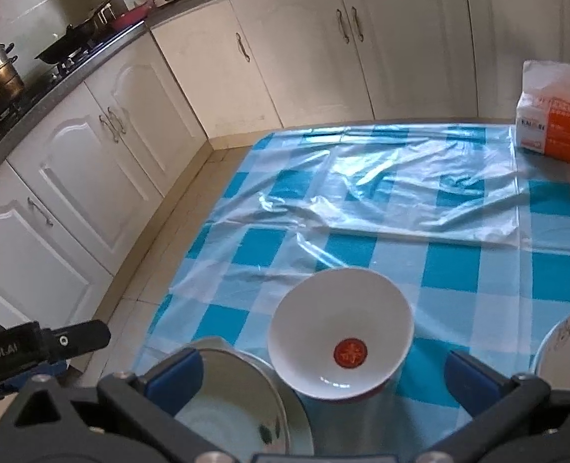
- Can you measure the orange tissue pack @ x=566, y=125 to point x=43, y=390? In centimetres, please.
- Estimated: 46.3 centimetres.
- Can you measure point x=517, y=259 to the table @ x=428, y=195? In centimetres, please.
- Estimated: 12.3 centimetres.
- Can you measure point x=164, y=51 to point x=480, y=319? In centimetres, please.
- Estimated: 146.5 centimetres.
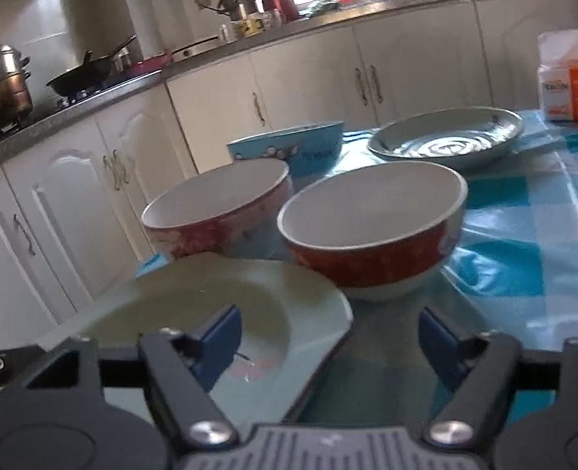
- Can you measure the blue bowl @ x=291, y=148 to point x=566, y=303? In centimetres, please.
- Estimated: 23.9 centimetres.
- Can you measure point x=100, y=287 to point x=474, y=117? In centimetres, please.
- Estimated: 114.6 centimetres.
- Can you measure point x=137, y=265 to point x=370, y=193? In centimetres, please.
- Estimated: 121.9 centimetres.
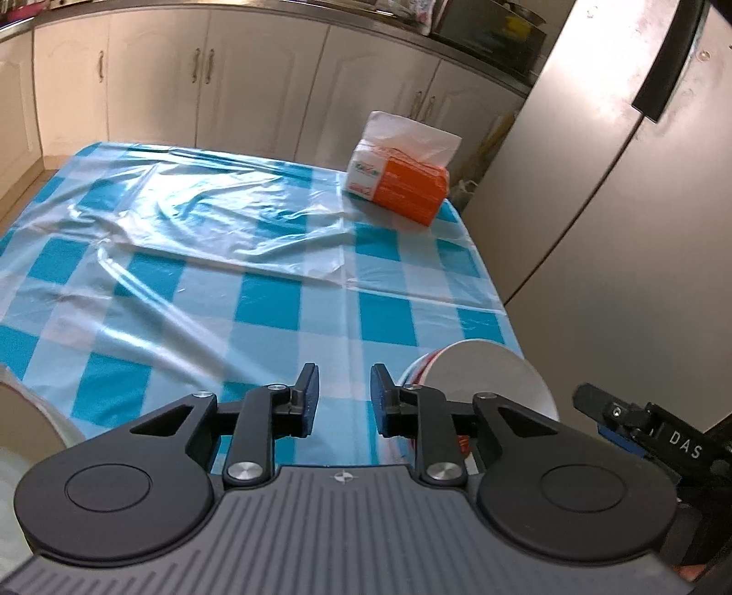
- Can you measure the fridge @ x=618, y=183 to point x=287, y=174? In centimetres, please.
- Estimated: 56.2 centimetres.
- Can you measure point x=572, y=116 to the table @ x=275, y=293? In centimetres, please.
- Estimated: 72.2 centimetres.
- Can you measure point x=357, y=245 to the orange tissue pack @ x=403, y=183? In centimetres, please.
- Estimated: 9.8 centimetres.
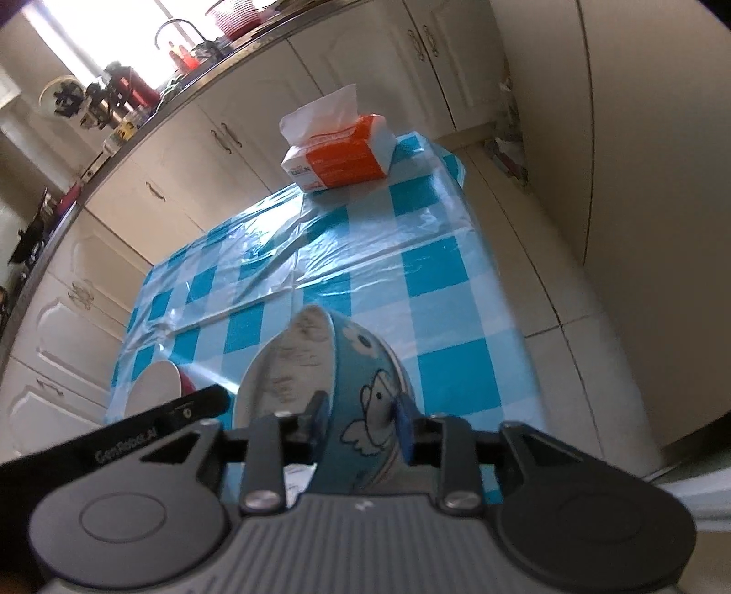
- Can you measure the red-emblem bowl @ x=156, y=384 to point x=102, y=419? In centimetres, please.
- Estimated: 109.6 centimetres.
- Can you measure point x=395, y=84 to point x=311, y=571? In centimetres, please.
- Estimated: 122.8 centimetres.
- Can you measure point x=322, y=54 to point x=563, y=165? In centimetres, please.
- Estimated: 78.5 centimetres.
